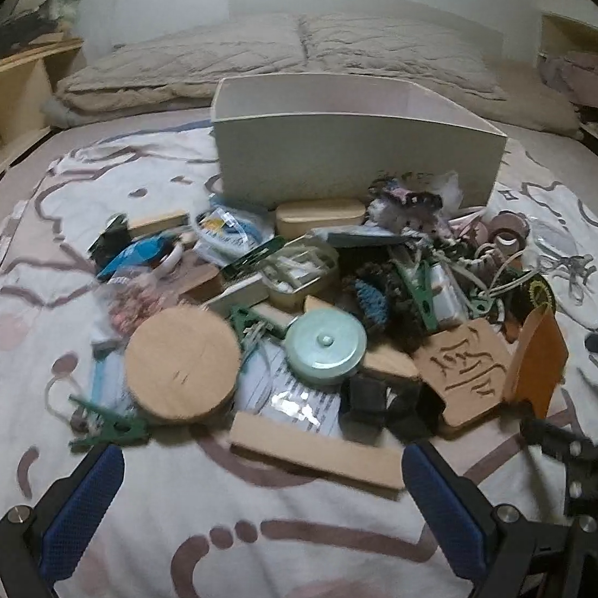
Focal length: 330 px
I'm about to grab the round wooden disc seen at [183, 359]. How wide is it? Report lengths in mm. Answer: 65 mm
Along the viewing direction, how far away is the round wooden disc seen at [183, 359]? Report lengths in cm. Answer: 18.0 cm
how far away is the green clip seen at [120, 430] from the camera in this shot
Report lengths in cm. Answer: 17.4 cm
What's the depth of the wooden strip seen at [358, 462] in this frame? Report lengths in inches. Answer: 6.2 in
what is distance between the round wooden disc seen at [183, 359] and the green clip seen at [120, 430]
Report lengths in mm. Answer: 56 mm
